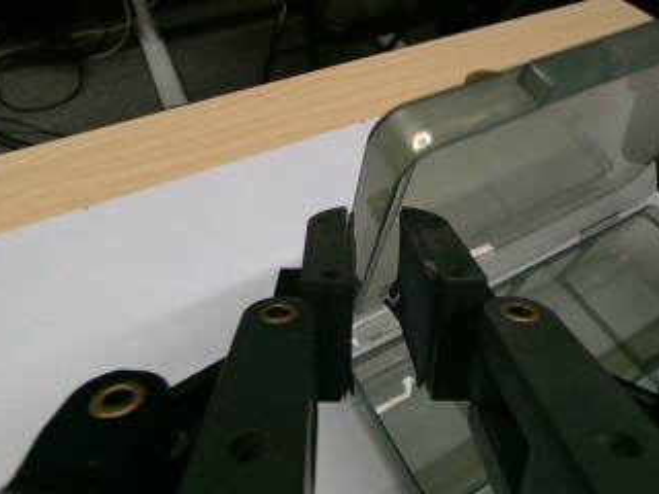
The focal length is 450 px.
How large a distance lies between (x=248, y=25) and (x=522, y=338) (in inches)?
68.32

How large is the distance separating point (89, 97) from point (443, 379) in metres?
1.509

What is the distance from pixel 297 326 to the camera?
0.232 ft

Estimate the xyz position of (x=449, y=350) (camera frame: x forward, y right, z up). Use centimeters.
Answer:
(8.2, 2.2, -1.9)

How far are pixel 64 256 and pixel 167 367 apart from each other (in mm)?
98

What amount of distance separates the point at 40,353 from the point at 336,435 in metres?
0.155

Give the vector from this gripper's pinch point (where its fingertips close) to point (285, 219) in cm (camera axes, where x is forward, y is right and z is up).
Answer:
(17.2, -4.1, 1.9)

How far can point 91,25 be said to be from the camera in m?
1.514

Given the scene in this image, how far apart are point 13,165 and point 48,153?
2.4 centimetres

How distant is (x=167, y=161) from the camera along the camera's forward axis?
0.338m

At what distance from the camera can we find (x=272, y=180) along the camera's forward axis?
0.302 meters

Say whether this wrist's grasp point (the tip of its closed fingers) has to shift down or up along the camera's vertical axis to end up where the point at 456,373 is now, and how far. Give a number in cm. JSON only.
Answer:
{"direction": "down", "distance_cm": 2.2}

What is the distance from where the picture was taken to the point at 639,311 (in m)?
0.248

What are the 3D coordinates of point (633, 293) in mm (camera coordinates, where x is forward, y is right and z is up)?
(255, 179, -27)

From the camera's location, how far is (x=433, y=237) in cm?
9.4

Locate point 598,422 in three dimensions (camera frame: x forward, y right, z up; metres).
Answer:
(0.050, 0.031, -0.020)

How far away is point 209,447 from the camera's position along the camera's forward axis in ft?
0.163

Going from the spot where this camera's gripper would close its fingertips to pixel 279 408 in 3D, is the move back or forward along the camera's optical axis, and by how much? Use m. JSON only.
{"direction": "back", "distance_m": 0.056}

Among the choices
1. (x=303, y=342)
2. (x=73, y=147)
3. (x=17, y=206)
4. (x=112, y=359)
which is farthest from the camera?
(x=73, y=147)

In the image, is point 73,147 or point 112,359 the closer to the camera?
point 112,359

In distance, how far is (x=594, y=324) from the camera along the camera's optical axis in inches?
9.59

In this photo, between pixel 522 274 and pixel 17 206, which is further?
pixel 17 206

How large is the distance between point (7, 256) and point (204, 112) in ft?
0.591

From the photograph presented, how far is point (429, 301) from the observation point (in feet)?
0.266

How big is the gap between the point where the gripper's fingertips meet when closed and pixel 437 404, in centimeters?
13.6

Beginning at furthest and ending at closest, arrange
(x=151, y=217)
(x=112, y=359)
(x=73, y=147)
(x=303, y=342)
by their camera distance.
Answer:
(x=73, y=147), (x=151, y=217), (x=112, y=359), (x=303, y=342)
